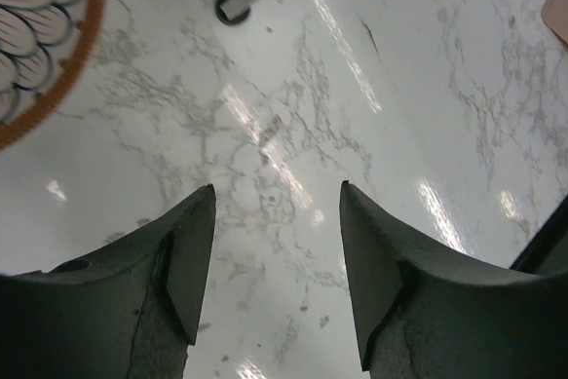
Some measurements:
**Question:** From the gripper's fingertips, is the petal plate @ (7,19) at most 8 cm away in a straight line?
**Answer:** No.

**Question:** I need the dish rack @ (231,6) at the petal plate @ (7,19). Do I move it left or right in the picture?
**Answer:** Left.

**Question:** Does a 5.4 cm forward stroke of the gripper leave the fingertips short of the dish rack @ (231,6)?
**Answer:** Yes.

